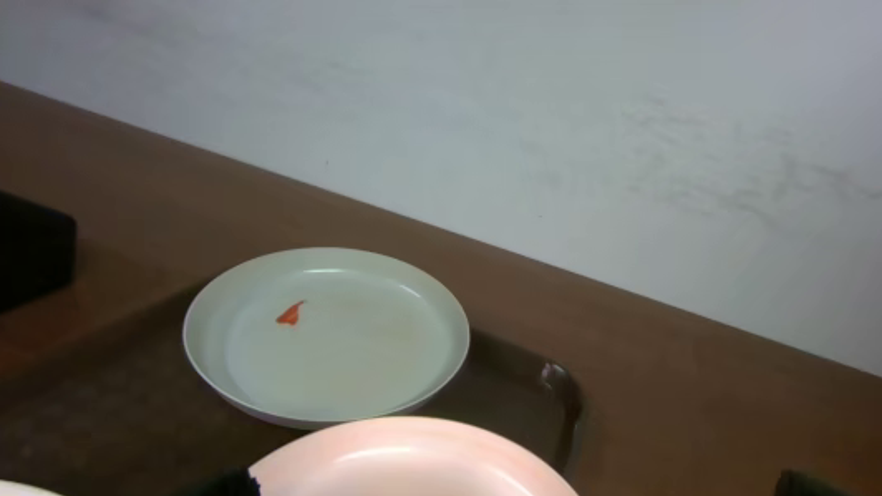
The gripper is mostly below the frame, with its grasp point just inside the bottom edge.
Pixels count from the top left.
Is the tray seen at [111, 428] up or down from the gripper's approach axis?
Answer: You'd move down.
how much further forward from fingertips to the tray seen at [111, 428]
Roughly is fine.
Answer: About 6 in along the axis.
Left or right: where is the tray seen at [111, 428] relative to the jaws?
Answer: The answer is left.
